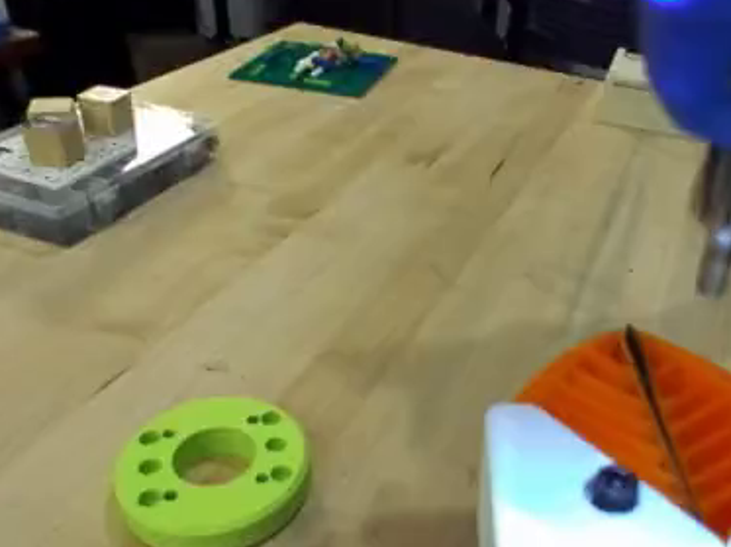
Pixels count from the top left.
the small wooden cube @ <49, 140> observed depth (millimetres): 529
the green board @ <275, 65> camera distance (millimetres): 870
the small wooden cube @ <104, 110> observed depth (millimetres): 579
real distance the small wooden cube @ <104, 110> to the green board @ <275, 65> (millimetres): 329
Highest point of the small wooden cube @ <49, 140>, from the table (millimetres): 64
